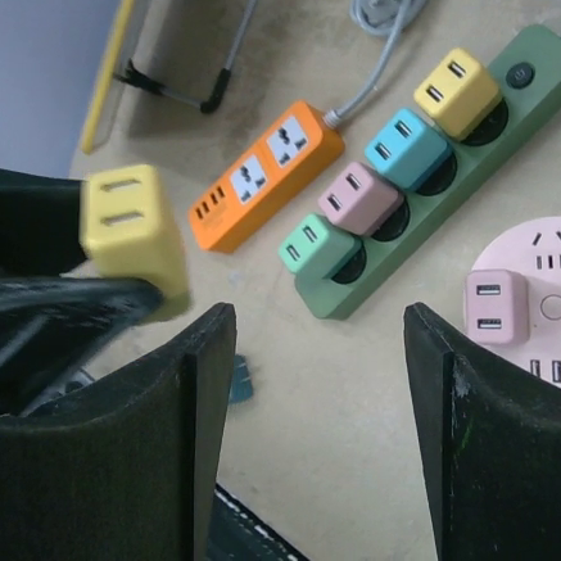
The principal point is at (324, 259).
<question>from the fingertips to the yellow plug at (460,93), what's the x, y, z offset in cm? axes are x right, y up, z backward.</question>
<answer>7.9, 11.1, -13.9</answer>
